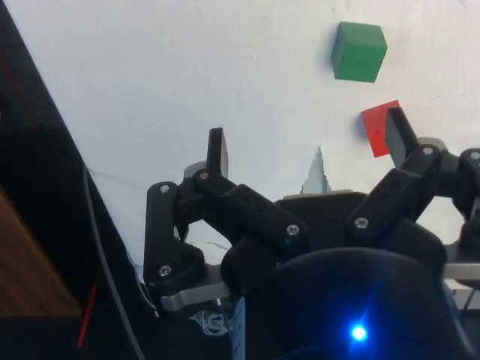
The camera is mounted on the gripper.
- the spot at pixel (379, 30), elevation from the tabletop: 17 mm
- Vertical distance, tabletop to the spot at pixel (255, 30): 0 mm
